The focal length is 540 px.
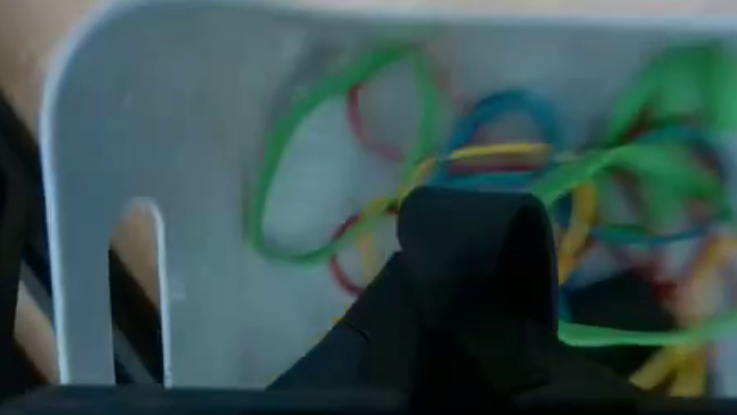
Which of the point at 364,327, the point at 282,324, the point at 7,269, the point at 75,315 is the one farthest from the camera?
the point at 282,324

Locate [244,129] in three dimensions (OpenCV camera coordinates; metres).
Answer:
(-0.036, -0.023, 0.155)

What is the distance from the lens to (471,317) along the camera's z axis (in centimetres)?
7.7

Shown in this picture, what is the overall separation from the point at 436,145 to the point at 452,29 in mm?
32

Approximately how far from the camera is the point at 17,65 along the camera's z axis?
162 millimetres

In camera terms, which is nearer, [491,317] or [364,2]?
[491,317]

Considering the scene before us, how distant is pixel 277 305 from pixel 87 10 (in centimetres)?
10.7

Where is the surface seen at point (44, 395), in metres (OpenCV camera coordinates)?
(-0.021, 0.012, 0.035)

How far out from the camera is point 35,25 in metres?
0.158

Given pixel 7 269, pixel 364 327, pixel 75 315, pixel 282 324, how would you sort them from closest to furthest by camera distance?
1. pixel 364 327
2. pixel 75 315
3. pixel 7 269
4. pixel 282 324

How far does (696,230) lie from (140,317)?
0.168m

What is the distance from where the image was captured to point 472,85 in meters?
0.149

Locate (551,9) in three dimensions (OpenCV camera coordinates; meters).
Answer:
(0.049, -0.054, 0.145)

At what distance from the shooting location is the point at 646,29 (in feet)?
0.468

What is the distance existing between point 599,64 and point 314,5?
80 millimetres

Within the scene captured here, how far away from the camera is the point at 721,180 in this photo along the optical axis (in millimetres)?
148

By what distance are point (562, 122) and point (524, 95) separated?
0.013m

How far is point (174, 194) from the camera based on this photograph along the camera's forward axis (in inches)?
4.70

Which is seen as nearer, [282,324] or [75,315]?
[75,315]

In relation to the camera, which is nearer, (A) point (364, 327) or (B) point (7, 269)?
(A) point (364, 327)

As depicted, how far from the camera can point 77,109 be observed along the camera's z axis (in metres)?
0.083

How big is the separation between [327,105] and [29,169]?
0.094 meters

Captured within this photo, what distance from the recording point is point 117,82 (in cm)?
8.7
